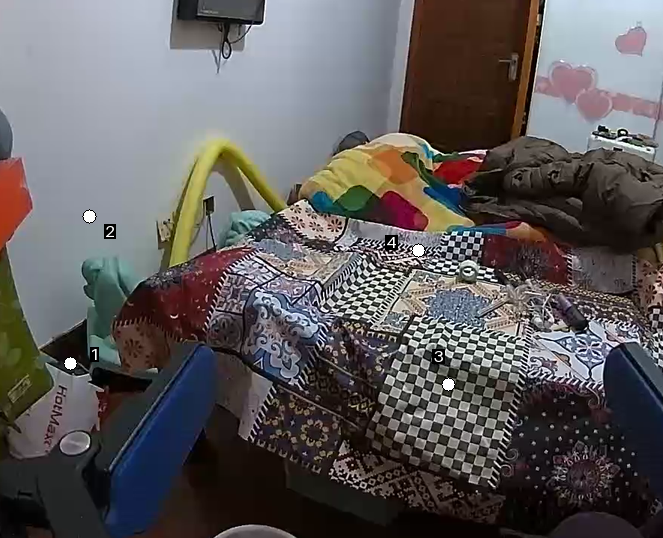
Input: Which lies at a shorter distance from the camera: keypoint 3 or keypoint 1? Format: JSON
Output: {"estimate": "keypoint 3"}
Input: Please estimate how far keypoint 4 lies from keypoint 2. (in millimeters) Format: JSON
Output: {"estimate_mm": 952}
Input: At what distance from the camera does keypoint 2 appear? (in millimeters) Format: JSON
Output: {"estimate_mm": 1234}
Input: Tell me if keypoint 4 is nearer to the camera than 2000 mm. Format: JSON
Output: {"estimate": true}
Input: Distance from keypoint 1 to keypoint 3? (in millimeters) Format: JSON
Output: {"estimate_mm": 1143}
